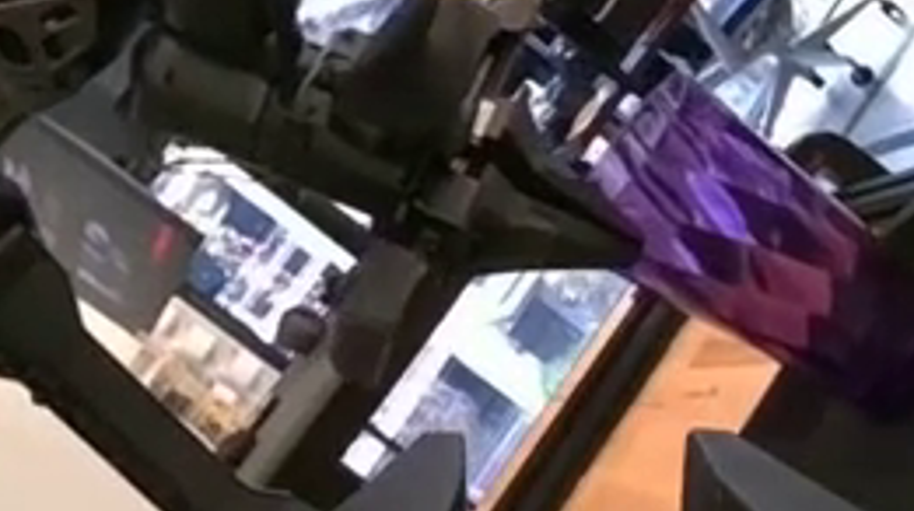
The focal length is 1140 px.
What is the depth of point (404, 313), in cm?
42.1
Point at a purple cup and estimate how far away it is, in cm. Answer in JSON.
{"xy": [758, 257], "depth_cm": 46.5}
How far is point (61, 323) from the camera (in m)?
0.65
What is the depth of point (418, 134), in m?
0.42
